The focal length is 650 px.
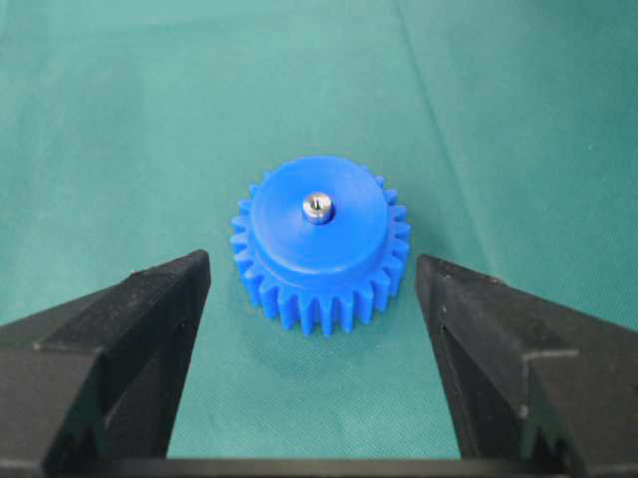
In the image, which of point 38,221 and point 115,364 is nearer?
point 115,364

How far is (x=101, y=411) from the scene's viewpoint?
98mm

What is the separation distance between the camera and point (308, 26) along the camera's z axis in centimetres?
39.1

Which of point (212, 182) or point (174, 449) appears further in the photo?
point (212, 182)

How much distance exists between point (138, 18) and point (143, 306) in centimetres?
33.1

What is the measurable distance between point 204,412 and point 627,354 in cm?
21.2

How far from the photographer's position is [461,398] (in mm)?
135

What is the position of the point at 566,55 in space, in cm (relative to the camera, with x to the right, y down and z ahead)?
(14.5, -11.2, 37.4)

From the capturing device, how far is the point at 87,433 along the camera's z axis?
95mm

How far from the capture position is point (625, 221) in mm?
319

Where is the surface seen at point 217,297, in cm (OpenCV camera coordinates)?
(-4.6, 2.3, 30.4)

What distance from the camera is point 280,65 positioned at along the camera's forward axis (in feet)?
1.233

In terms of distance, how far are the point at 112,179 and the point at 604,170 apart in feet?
0.837

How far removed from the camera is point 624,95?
0.358 m

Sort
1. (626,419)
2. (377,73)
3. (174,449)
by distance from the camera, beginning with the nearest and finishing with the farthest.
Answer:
(626,419) → (174,449) → (377,73)

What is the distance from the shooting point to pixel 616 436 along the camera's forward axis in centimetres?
7.9

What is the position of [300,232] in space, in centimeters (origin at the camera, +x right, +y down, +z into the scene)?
(-0.6, -0.7, 26.9)

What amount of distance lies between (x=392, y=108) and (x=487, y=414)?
10.30 inches

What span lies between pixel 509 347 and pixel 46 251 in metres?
0.268

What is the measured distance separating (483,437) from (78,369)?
0.074m

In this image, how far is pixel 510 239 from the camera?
0.315 m

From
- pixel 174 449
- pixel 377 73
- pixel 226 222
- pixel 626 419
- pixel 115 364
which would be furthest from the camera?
pixel 377 73

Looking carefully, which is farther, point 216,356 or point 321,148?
point 321,148
